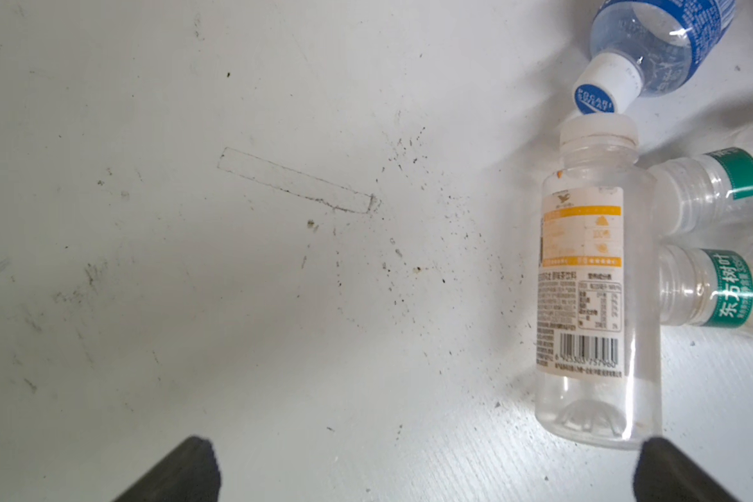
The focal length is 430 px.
Q1. From the fingertips, how far forward (along the gripper axis) is the orange-label bottle at pixel 590,287 in millimeters?
A1. Approximately 101 millimeters

Q2. Compute the lateral displacement of the orange-label bottle at pixel 590,287 from the center of the fingertips. (in millimeters)
A2. Right by 77 millimeters

